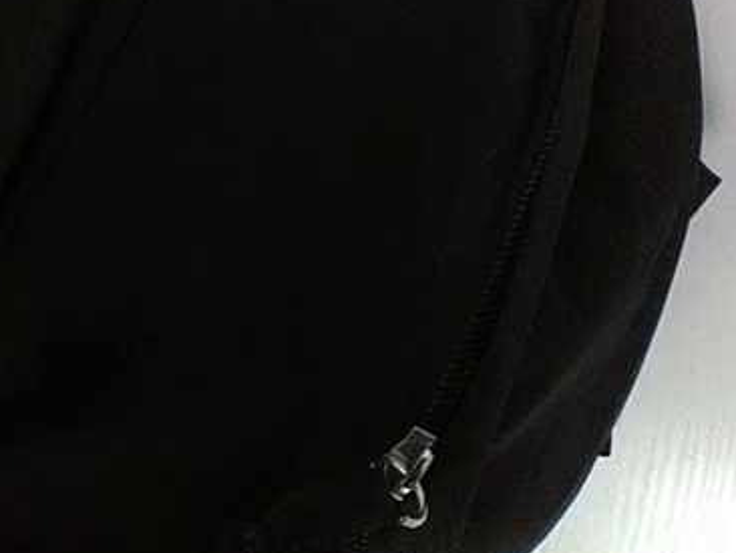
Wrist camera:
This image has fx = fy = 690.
Operator: Compare the surface at (228, 192) with the surface at (598, 547): which one is closer to the camera?
Robot: the surface at (228, 192)
Operator: Compare the surface at (676, 399) with the surface at (316, 107): which one is closer to the camera?
Robot: the surface at (316, 107)
Operator: The surface at (220, 202) — depth?
Robot: 19.3 cm
Operator: the depth at the surface at (696, 344)?
Robot: 21.2 cm
Operator: What is the distance between the camera and the surface at (218, 131)?
Robot: 19.7 cm
Operator: The surface at (696, 344) from the surface at (218, 131), distance?
Robot: 16.7 cm
